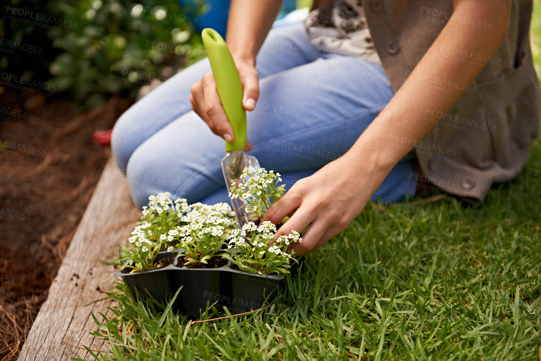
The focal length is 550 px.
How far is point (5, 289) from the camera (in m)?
0.771
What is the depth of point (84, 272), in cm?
77.8
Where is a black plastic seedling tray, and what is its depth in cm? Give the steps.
Pixel: (204, 287)
Opposite edges: (114, 275), (277, 292)
Apparent size = √((277 - 114)² + (292 - 275)²) = 164 px
Actual size ≈ 18.8 cm
Depth = focal length × actual size / apparent size = 550 × 18.8 / 164 = 63.0 cm
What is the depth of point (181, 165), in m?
0.797
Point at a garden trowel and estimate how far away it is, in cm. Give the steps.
Pixel: (233, 115)
Opposite edges: (216, 31), (247, 222)
Apparent size = √((247 - 216)² + (222 - 31)²) = 193 px
Actual size ≈ 23.5 cm
Depth = focal length × actual size / apparent size = 550 × 23.5 / 193 = 67.0 cm
